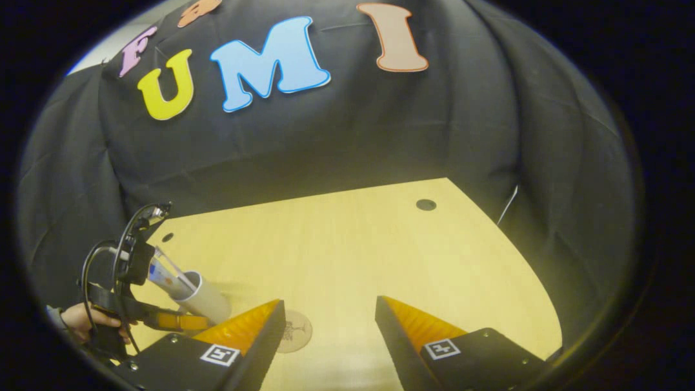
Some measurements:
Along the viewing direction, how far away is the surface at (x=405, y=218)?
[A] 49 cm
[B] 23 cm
A
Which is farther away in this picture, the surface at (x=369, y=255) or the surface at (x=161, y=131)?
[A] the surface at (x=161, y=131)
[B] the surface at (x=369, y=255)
A
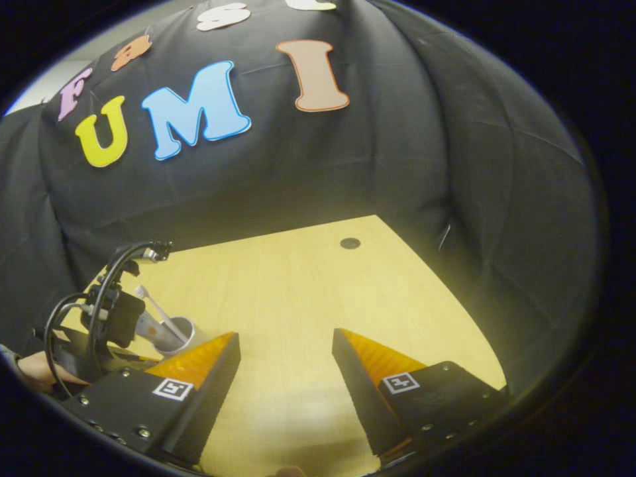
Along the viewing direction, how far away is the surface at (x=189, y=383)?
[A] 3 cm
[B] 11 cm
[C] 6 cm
C
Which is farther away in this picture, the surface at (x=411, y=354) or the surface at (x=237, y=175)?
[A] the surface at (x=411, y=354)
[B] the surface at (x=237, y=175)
B
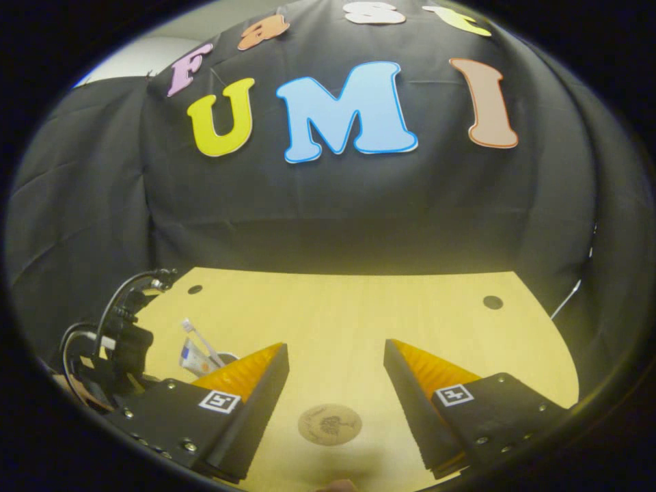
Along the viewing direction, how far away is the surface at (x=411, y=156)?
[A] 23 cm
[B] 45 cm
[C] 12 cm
B
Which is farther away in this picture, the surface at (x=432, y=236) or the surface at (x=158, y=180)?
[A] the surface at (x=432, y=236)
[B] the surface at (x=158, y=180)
B
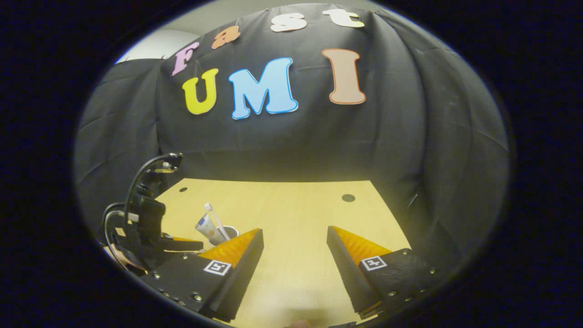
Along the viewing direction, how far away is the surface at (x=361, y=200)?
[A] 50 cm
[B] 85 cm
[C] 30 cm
A
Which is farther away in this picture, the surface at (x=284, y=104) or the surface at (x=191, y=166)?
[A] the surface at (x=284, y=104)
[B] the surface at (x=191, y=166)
B
